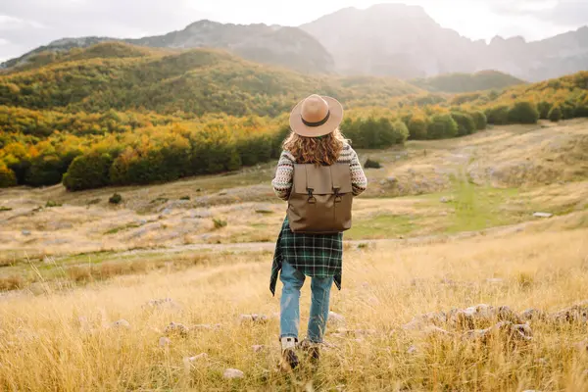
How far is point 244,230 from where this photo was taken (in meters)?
29.7

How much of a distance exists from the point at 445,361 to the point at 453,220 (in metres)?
29.5

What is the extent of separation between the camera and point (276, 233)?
28.6 meters

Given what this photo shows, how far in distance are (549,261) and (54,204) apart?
182 ft

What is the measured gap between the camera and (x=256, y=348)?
3855mm

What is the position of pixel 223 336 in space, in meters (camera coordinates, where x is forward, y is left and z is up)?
(4.24, 0.80, -1.60)

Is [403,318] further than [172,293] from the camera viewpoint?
No

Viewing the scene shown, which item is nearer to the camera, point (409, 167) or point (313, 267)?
point (313, 267)

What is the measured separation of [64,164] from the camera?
7969cm

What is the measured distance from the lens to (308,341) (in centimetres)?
364

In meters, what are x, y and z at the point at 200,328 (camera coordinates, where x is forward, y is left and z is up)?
(4.77, 1.20, -1.70)

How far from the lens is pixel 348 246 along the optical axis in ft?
71.9

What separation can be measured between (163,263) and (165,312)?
1483 cm

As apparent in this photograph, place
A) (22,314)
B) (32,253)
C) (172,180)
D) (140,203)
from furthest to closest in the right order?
(172,180) > (140,203) > (32,253) > (22,314)

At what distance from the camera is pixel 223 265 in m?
18.5

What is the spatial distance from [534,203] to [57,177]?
3341 inches

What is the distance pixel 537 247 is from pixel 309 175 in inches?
512

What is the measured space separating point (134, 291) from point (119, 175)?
63.1 metres

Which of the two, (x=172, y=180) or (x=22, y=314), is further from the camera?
(x=172, y=180)

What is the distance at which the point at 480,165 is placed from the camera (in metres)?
50.8

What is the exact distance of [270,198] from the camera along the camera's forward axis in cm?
4403

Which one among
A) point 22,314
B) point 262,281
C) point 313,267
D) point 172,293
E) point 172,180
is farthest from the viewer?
point 172,180

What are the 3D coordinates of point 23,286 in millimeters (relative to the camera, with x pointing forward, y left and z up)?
(15148, 11003, -3681)
